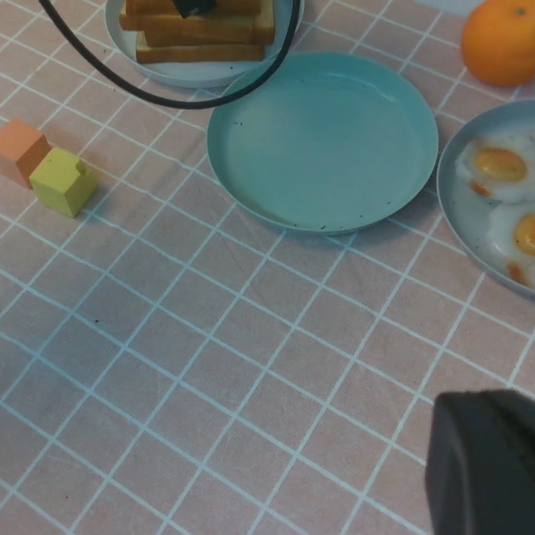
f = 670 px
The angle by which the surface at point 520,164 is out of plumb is 75°.
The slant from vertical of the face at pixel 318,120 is 90°.
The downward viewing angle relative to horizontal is 60°.
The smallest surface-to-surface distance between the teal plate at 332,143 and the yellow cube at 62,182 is 3.8 in.
